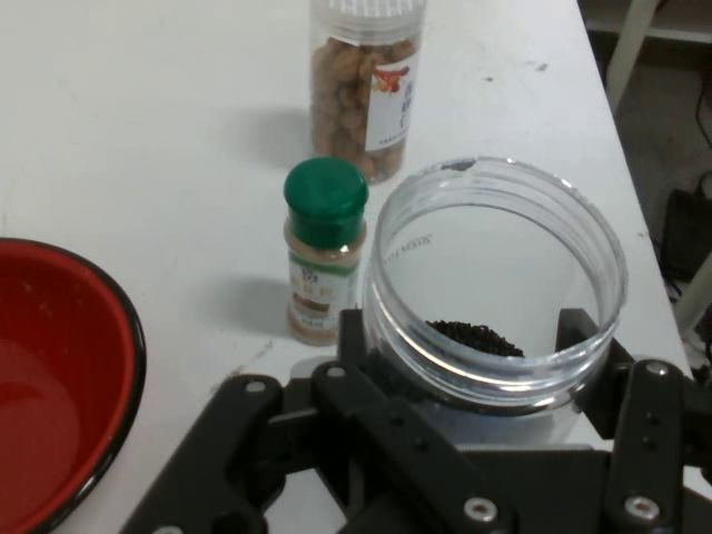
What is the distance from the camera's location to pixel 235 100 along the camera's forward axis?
0.48 m

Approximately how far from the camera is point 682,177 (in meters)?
1.27

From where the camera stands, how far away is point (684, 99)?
1421 millimetres

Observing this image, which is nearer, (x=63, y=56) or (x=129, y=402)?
(x=129, y=402)

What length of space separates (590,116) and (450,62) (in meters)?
0.11

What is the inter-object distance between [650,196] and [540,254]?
1.16 m

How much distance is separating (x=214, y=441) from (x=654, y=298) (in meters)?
0.33

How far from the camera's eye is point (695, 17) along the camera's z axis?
48.23 inches

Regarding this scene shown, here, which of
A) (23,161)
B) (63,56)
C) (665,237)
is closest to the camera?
(23,161)

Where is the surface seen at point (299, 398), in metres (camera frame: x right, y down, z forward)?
(-0.012, 0.029, 0.145)

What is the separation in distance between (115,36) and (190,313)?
0.28m

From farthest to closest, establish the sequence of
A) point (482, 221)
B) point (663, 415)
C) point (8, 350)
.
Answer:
point (8, 350), point (482, 221), point (663, 415)

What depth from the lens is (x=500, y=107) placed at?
494mm

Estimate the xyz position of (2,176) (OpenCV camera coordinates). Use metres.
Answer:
(-0.220, -0.056, 0.422)

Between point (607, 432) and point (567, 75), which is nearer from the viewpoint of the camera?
point (607, 432)

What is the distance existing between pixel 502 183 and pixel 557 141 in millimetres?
311

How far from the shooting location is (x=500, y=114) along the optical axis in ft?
1.60

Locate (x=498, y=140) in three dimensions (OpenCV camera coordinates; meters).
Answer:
(0.098, -0.087, 0.470)

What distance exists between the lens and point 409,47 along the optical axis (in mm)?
365

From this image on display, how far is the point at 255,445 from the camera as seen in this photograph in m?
0.13

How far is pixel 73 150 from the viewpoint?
0.44 meters

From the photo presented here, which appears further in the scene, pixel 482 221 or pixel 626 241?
pixel 626 241

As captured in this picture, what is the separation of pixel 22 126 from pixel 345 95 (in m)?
0.23
